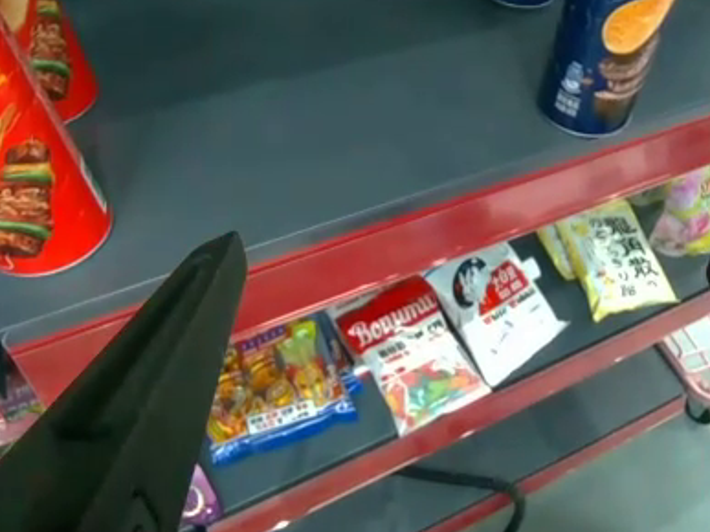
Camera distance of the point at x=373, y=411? 27.9 in
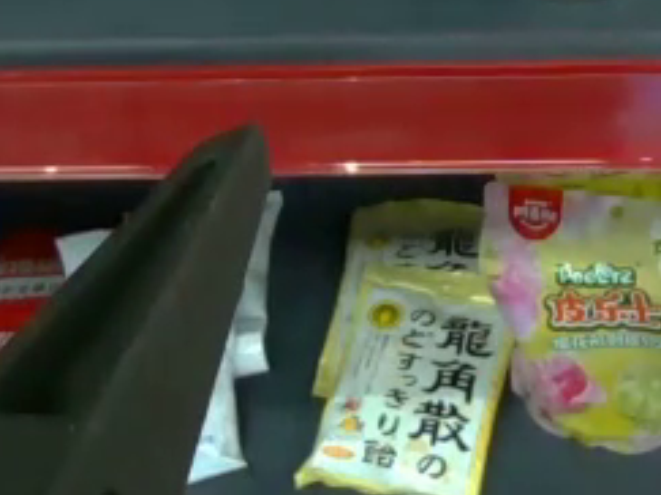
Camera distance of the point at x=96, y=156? 13.6 in
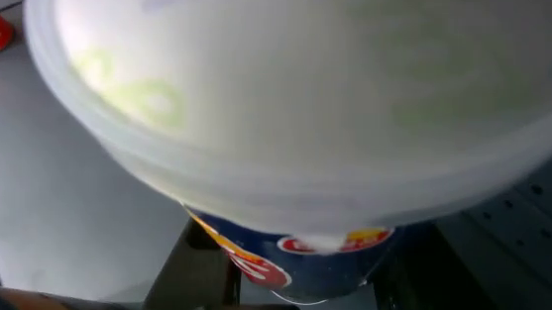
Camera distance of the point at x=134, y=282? 8.4 in
